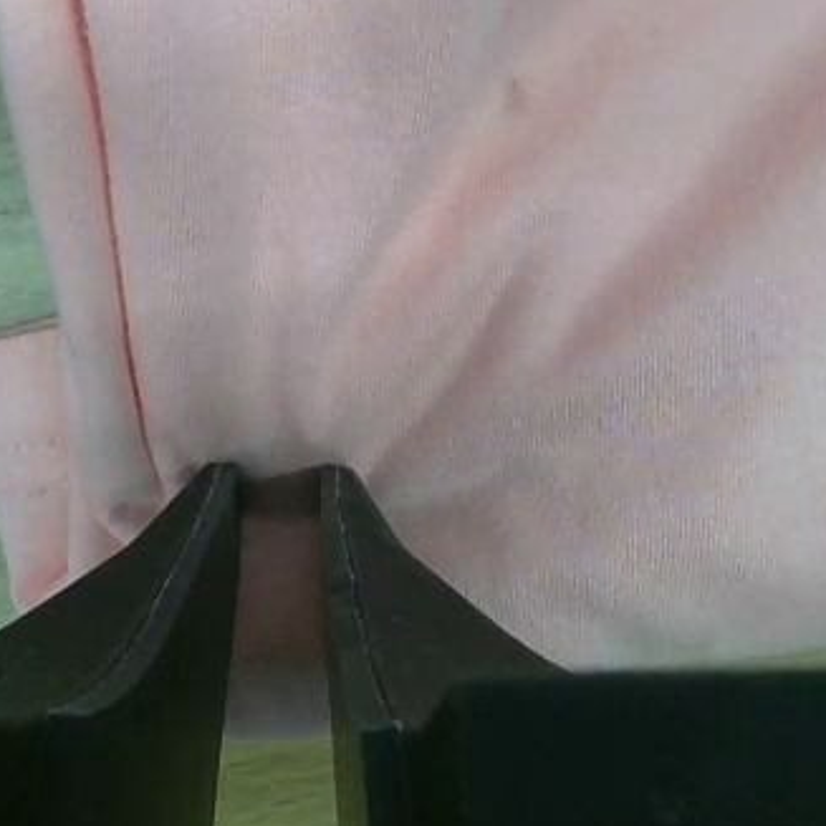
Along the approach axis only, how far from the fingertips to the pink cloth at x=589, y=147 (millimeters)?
Something like 42 mm.
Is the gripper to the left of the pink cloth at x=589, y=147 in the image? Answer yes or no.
yes
